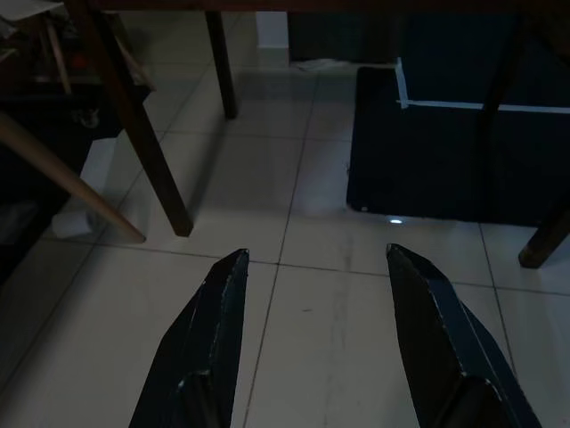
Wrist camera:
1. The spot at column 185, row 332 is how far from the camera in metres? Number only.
0.076
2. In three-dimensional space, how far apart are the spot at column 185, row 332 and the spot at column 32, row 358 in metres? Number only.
1.002
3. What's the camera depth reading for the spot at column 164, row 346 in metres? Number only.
0.076
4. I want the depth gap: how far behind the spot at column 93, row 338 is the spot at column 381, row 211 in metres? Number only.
0.191
